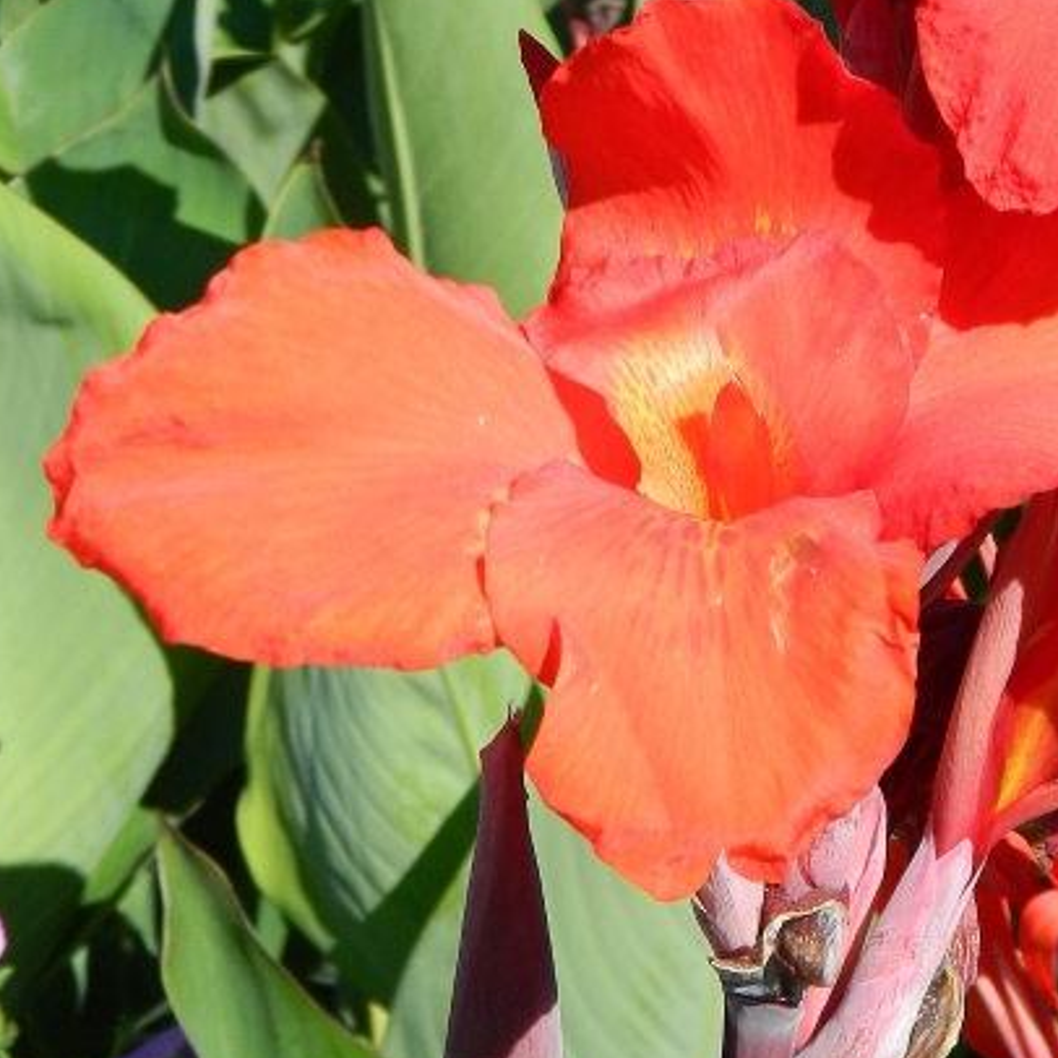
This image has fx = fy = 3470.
Range to the canna flower petal at pixel (311,457) in centimetres?
37.6 centimetres.
Point (835,527) is less than 90 centimetres from camera, true?
Yes.
What's the length of the vector from the flower cluster at pixel (923,217) to the canna flower petal at pixel (311,457) in centimetres?
7.3 centimetres.
How far is the flower cluster at pixel (923,217) from me, looking through this camera in centimetres?
39.2 centimetres.
Say the depth of point (824,452). [centimetres]
39.0 centimetres.
